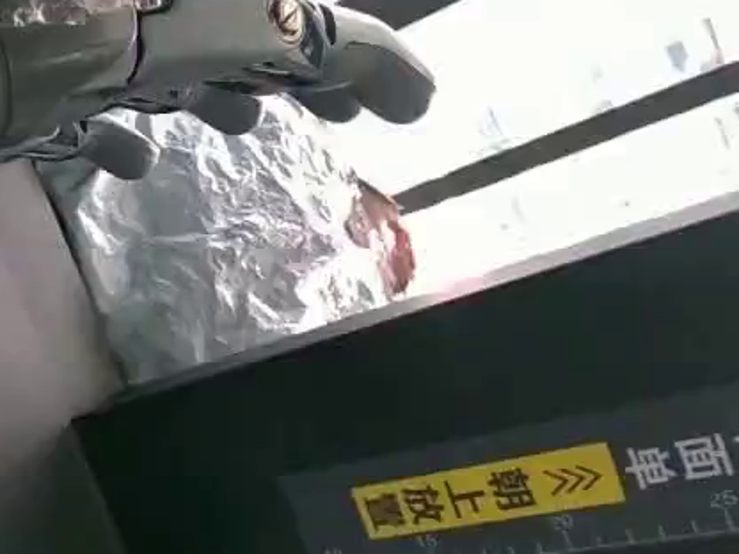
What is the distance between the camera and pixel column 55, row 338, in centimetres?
31.6 centimetres.
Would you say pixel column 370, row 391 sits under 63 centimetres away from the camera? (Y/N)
Y.
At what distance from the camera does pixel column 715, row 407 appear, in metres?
0.233 metres.
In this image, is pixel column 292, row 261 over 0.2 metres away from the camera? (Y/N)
Y.
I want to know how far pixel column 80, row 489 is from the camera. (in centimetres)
29.8 centimetres.
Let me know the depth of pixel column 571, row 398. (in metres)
0.244 metres.
